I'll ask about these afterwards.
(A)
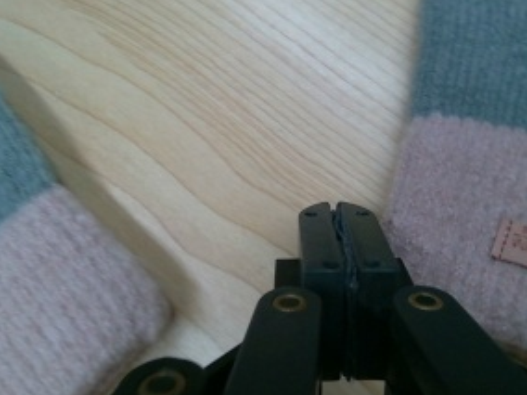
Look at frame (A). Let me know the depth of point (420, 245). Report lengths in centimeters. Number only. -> 8.8
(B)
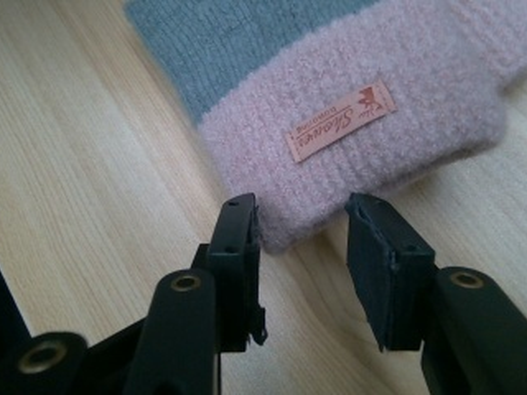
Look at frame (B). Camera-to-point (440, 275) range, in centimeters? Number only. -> 6.8
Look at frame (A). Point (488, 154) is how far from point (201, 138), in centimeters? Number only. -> 8.3
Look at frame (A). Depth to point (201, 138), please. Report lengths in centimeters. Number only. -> 13.0
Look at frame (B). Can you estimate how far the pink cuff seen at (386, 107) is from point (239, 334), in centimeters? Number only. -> 7.5
